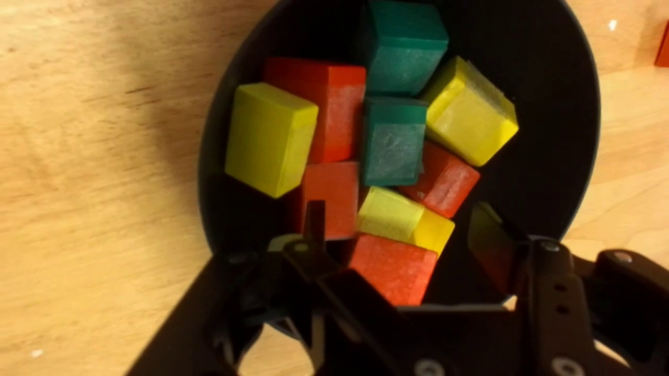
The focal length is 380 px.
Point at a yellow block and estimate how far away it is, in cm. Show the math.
Pixel: (471, 115)
Edge pixels: (430, 84), (500, 148)
Apparent size = √((500 - 430)² + (148 - 84)²) = 95 px
Actual size ≈ 4.5 cm
Distance from the camera = focal length × actual size / apparent size = 380 × 4.5 / 95 = 18.0 cm
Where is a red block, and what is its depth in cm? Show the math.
Pixel: (394, 268)
Edge pixels: (350, 258), (428, 283)
Apparent size = √((428 - 350)² + (283 - 258)²) = 82 px
Actual size ≈ 4.2 cm
Distance from the camera = focal length × actual size / apparent size = 380 × 4.2 / 82 = 19.5 cm
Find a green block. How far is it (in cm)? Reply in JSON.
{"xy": [407, 57], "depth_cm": 16.5}
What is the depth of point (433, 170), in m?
0.19
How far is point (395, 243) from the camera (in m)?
0.18
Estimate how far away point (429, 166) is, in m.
0.19
